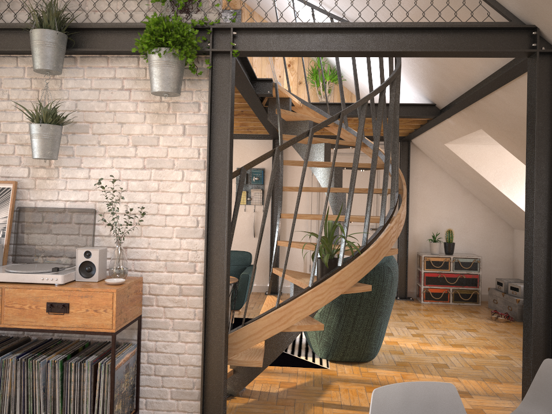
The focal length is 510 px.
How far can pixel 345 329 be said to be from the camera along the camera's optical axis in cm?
453

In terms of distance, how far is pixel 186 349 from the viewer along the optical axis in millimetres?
3201

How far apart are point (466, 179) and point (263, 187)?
2950 mm

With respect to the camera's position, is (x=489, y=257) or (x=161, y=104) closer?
(x=161, y=104)

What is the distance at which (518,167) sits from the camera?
6.39 meters

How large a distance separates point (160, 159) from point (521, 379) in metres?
3.47

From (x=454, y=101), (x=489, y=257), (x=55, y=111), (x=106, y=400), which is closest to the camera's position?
(x=106, y=400)

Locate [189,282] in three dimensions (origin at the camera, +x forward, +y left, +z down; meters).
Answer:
(3.19, 0.54, 0.46)

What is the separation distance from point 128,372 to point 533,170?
2.64m

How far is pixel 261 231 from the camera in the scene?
10.9ft

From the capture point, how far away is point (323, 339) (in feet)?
15.1

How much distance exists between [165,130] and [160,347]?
1.35 metres

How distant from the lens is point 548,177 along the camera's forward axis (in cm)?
298

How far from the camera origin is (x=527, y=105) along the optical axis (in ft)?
9.98

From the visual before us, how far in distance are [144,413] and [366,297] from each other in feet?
6.85

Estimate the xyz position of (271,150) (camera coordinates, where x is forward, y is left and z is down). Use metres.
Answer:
(3.31, 0.03, -0.36)

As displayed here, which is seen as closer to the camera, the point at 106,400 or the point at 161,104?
the point at 106,400

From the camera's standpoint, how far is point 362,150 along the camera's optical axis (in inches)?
198

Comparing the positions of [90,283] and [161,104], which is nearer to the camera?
[90,283]

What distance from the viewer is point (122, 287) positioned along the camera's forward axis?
285cm

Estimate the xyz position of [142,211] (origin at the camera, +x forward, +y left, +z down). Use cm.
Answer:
(320, 84, 2)

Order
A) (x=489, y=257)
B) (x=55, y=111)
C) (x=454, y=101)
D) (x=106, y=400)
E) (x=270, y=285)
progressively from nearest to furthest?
(x=106, y=400) < (x=55, y=111) < (x=270, y=285) < (x=454, y=101) < (x=489, y=257)

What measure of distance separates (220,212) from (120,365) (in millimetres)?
1033
